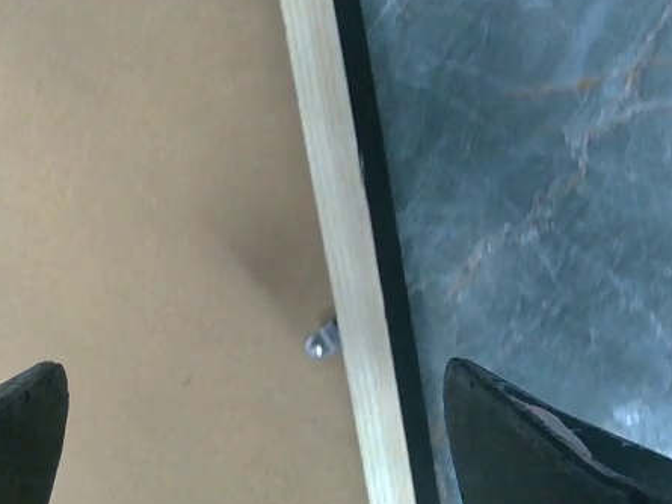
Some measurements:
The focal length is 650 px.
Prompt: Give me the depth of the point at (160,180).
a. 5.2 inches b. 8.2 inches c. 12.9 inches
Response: b

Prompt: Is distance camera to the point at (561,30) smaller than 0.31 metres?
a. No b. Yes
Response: b

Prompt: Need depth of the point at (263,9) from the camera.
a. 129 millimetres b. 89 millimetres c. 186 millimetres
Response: c

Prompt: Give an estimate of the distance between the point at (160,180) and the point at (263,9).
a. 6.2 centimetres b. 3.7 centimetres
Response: a

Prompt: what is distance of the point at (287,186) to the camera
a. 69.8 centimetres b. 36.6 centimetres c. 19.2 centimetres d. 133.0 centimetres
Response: c

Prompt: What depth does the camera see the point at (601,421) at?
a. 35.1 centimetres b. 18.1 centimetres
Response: b

